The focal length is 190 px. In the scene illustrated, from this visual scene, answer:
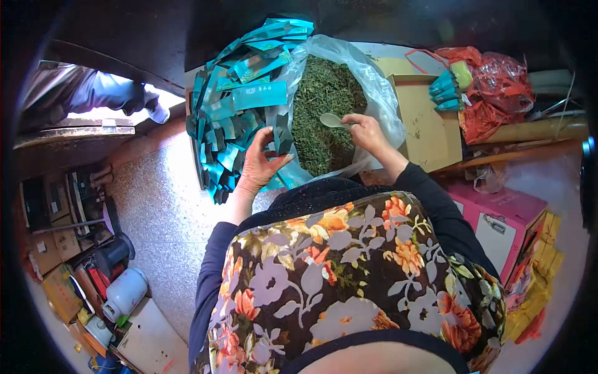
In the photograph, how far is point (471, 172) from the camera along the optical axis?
0.802 m

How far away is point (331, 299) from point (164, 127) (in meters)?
1.416

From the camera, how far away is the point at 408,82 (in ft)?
1.675

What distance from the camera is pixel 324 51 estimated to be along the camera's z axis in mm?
388

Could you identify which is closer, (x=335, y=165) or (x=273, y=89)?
(x=273, y=89)

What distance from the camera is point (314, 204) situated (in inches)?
8.36

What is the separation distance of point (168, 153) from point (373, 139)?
1.316 metres

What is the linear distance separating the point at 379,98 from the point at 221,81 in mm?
385

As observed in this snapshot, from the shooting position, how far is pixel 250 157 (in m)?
0.348

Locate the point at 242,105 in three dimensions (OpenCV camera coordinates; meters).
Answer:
(-0.146, -0.190, 0.412)

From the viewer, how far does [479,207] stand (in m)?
0.655

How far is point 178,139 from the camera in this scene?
1.069 m

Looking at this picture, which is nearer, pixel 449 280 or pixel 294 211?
pixel 449 280

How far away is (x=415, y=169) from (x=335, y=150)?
0.250 metres

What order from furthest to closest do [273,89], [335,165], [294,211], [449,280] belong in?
1. [335,165]
2. [273,89]
3. [294,211]
4. [449,280]

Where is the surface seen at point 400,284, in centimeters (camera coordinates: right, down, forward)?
(8.2, 8.3, 13.0)

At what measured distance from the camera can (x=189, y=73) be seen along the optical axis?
1.623 ft

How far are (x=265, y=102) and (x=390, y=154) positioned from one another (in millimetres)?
295

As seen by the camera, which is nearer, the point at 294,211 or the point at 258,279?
the point at 258,279

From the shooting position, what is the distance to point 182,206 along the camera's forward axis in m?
1.155

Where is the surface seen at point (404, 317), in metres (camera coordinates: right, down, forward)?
(0.079, 0.104, 0.108)

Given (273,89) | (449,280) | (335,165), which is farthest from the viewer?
(335,165)

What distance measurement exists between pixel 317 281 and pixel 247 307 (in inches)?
2.78
